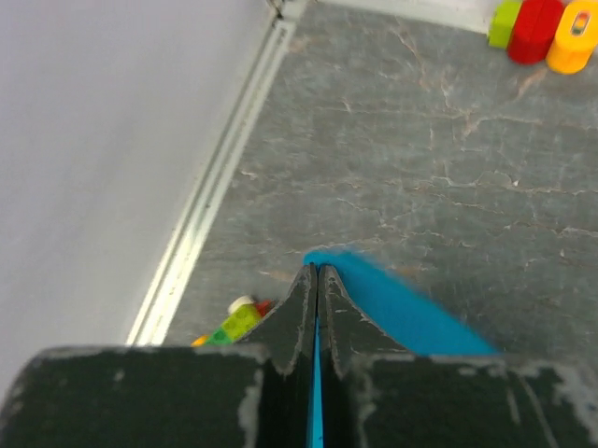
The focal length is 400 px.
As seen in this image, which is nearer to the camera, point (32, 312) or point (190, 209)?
point (32, 312)

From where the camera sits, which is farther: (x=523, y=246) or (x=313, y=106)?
(x=313, y=106)

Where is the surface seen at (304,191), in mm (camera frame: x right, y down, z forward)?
(6, -37, 463)

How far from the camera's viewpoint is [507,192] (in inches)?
15.28

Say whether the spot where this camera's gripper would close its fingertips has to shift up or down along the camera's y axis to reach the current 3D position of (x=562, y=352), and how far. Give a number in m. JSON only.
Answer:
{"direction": "down", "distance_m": 0.098}

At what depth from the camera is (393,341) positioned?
79mm

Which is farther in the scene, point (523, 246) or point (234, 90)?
point (234, 90)

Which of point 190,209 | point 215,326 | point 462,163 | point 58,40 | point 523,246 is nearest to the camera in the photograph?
point 58,40

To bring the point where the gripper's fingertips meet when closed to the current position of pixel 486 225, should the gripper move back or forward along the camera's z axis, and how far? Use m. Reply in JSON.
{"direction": "forward", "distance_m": 0.241}

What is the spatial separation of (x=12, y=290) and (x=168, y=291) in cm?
16.3

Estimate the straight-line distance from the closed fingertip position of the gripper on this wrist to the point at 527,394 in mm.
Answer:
120

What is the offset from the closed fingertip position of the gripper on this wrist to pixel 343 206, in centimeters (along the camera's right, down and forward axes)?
(4.2, -3.8, 29.5)

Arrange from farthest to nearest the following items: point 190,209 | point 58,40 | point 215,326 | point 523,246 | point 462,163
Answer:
point 190,209 → point 215,326 → point 462,163 → point 523,246 → point 58,40

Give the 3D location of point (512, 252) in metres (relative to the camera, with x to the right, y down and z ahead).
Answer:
(0.207, 0.028, 0.378)

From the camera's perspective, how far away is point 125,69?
413 millimetres

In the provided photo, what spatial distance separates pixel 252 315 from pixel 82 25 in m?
0.305

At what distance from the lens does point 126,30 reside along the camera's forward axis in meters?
0.399

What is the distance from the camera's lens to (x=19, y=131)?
0.349 meters

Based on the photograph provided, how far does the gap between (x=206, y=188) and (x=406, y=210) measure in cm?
25.0

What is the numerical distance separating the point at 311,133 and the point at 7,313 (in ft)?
1.168

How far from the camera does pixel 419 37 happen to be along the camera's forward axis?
449mm

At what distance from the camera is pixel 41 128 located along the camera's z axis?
1.191 feet

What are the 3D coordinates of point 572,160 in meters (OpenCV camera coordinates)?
(0.265, -0.062, 0.373)

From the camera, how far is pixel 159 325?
0.504 m

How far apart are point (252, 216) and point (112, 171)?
15.7 cm

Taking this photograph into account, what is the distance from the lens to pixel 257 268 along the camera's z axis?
466 millimetres

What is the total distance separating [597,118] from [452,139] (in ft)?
0.446
